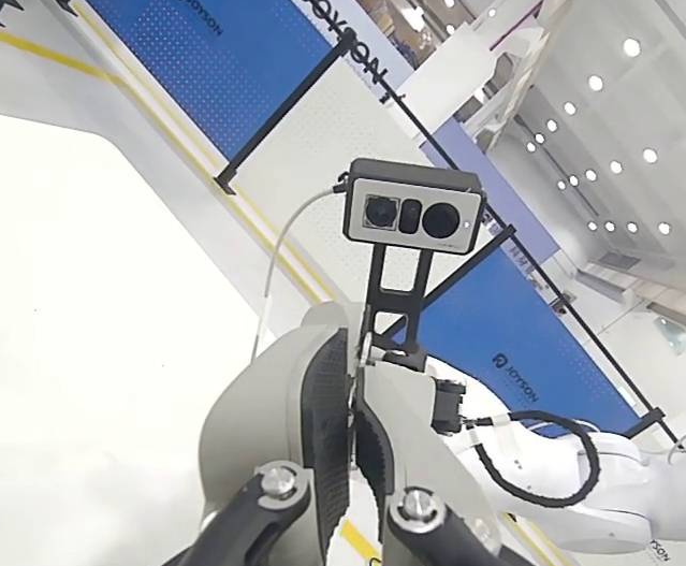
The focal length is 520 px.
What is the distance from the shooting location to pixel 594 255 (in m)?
6.738

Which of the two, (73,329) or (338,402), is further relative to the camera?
(73,329)

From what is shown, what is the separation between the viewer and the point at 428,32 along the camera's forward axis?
6713 millimetres

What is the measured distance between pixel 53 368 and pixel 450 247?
323mm

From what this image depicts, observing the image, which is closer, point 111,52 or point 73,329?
point 73,329

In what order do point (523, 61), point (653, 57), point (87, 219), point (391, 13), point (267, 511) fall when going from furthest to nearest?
point (391, 13) > point (523, 61) > point (653, 57) > point (87, 219) > point (267, 511)

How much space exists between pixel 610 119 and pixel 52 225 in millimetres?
7068

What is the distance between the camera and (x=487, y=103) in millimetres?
6465

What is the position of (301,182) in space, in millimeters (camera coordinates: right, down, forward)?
(-246, -589, 3205)

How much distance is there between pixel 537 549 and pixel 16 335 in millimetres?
3730

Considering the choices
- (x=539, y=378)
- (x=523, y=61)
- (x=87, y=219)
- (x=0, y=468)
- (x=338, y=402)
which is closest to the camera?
(x=338, y=402)

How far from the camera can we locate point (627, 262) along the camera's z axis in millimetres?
6665

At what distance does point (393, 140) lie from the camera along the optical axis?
3068 mm

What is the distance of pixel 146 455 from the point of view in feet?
1.334

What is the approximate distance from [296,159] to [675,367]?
5170 millimetres

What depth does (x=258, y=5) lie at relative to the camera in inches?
122.14

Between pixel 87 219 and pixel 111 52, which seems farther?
pixel 111 52

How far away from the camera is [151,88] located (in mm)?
3293

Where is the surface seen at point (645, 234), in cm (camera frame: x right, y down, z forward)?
(390.8, -63.6, 664.4)

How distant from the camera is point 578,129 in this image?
21.706ft

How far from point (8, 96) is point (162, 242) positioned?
188.0cm

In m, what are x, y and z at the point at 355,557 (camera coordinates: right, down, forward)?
(0.014, 0.313, 0.546)

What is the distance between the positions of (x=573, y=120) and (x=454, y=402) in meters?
7.286
